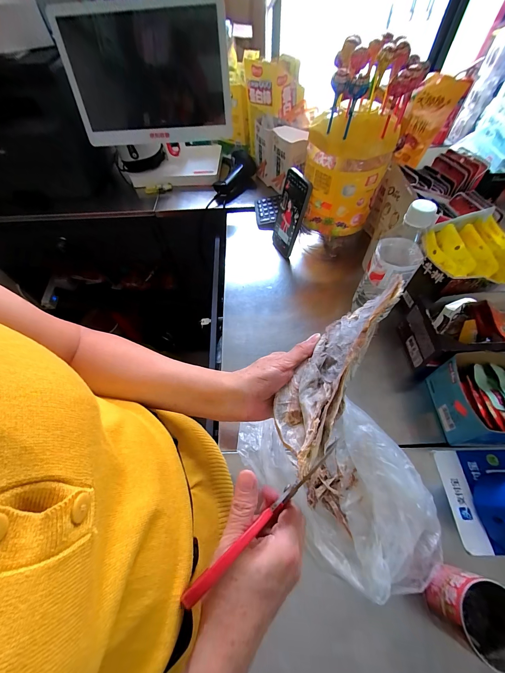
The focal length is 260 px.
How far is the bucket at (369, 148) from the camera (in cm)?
44.9
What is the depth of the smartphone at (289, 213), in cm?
54.5
